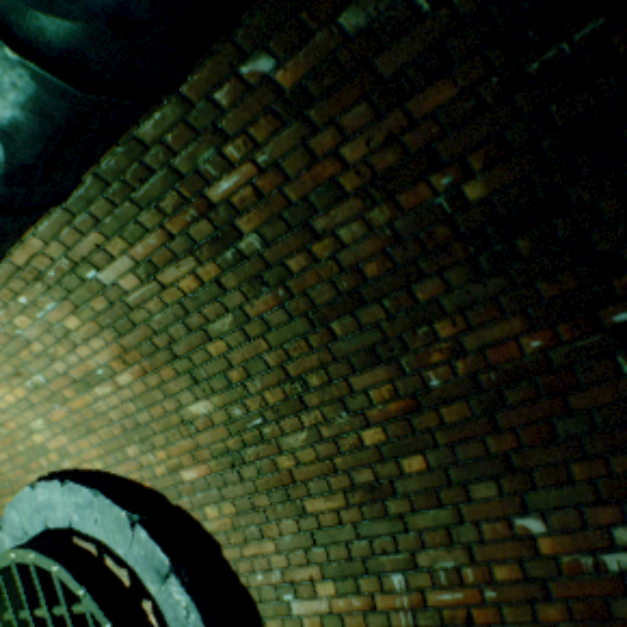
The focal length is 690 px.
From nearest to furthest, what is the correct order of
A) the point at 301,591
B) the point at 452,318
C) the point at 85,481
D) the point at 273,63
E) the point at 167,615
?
the point at 273,63, the point at 452,318, the point at 301,591, the point at 167,615, the point at 85,481

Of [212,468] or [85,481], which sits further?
[85,481]

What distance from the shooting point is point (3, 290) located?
3.91 m

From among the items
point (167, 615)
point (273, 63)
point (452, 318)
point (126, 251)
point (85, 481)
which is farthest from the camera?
point (85, 481)

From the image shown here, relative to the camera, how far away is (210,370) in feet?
12.6

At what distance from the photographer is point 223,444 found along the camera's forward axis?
13.2 feet

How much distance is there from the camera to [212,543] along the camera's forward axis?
4267mm

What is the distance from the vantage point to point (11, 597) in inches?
199

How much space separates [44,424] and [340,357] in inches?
105

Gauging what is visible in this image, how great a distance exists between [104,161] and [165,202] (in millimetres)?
310

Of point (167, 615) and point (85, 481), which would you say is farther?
point (85, 481)

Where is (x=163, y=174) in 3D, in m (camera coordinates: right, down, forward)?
(-0.66, -0.58, 3.07)

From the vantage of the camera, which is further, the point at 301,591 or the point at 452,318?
the point at 301,591

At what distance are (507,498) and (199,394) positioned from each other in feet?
5.95

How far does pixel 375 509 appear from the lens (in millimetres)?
3464

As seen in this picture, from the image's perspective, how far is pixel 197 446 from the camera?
4.17 meters

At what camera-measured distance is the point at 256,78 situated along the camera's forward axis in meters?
2.66

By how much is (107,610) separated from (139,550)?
0.43 meters

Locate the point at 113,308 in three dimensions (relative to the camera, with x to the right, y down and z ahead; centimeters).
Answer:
(-113, -2, 382)

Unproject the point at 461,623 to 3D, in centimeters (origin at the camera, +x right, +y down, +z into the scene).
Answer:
(69, 146, 312)

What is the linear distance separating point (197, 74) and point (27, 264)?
5.35ft

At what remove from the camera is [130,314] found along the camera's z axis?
12.5 ft

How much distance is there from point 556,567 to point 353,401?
1.18 metres
